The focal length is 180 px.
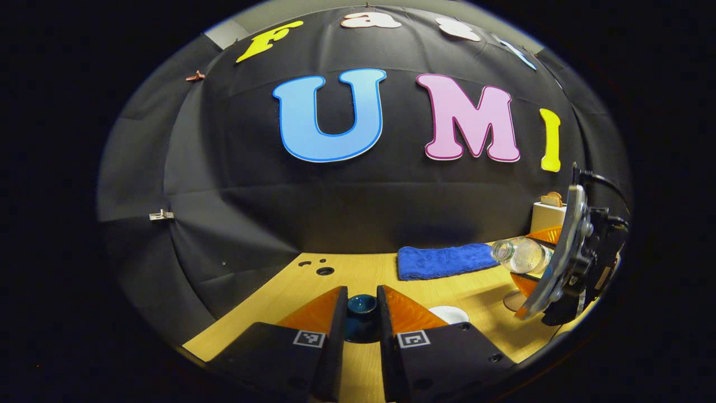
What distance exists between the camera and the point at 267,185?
50.3 centimetres

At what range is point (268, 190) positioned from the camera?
1.671ft

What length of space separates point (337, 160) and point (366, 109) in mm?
177

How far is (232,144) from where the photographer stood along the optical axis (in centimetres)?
45.5

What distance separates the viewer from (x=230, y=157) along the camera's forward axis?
0.468 m

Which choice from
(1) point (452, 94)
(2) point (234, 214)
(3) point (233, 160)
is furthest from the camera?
(2) point (234, 214)

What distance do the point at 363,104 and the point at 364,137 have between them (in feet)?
0.359

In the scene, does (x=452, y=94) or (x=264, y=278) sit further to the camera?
(x=264, y=278)

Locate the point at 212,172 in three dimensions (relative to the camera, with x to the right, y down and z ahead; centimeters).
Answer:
(-53.3, -12.8, 47.7)

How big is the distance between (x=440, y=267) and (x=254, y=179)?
0.629m

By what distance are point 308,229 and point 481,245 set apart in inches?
23.00

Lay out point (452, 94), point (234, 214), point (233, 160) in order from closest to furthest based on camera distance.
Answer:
point (452, 94) → point (233, 160) → point (234, 214)

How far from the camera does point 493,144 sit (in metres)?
0.388

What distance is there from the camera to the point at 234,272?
1.609 feet

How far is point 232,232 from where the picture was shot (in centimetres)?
52.2

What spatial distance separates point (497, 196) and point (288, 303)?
67.2 centimetres

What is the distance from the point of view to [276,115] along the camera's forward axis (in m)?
0.423

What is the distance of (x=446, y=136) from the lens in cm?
40.9

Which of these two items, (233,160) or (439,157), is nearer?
(439,157)

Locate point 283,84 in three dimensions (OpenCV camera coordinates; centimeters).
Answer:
(-23.2, -42.1, 39.4)

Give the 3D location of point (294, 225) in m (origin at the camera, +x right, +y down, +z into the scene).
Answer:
(-0.212, 0.083, 0.562)

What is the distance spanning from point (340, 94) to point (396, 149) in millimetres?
237

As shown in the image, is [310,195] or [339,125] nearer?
[339,125]
